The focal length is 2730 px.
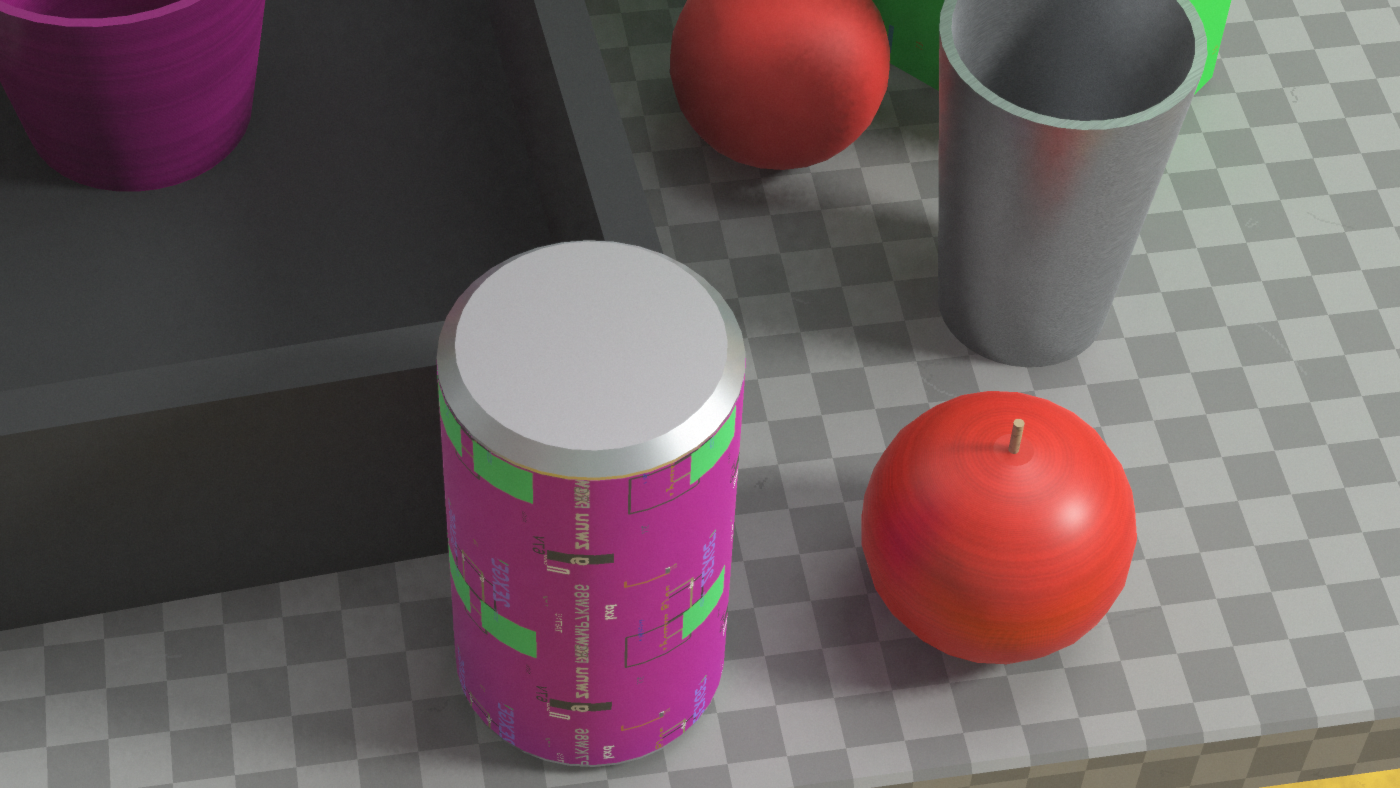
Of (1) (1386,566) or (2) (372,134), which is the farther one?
(2) (372,134)

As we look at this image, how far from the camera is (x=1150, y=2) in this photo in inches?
27.26

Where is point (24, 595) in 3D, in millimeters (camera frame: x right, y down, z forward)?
(-165, 49, 665)

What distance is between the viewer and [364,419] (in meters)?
0.64

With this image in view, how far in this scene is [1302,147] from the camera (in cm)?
79.5

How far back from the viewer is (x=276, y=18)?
0.81 metres

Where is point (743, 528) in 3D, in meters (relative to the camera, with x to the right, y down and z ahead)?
(0.011, 0.035, 0.701)

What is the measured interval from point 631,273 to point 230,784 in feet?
0.54

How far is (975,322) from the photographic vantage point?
2.397 ft

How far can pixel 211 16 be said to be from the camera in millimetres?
713

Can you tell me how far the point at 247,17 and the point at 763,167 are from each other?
0.487 ft

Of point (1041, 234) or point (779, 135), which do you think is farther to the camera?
point (779, 135)

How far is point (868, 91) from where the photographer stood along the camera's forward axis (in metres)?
0.75

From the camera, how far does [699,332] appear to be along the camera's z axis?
582 millimetres

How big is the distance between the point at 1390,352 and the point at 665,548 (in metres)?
0.26

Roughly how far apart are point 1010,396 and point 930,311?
94mm
